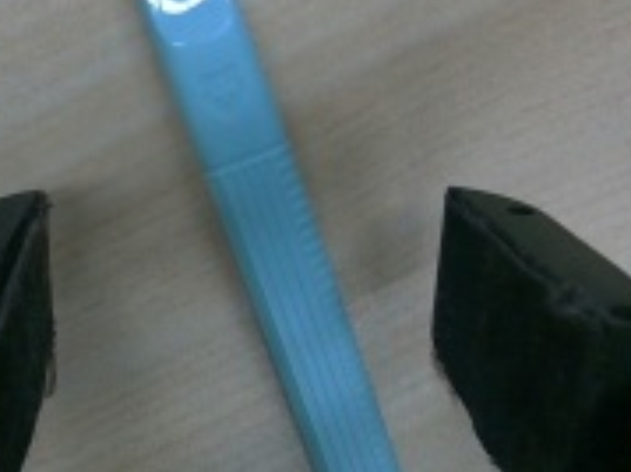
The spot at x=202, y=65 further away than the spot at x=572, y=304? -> Yep
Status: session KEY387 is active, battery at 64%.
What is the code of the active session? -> KEY387
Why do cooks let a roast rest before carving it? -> Resting helps the meat hold on to its juices when it is cut.
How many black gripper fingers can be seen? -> Two black gripper fingers can be seen.
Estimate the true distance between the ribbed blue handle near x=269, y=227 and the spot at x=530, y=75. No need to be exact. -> Roughly 46 mm
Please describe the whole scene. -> A long blue object with a ribbed lower section and a smooth upper section lies on a light wood-grain surface. Dark gripper fingers show at the left and right edges, and the picture is slightly blurry.
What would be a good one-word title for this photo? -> Handle
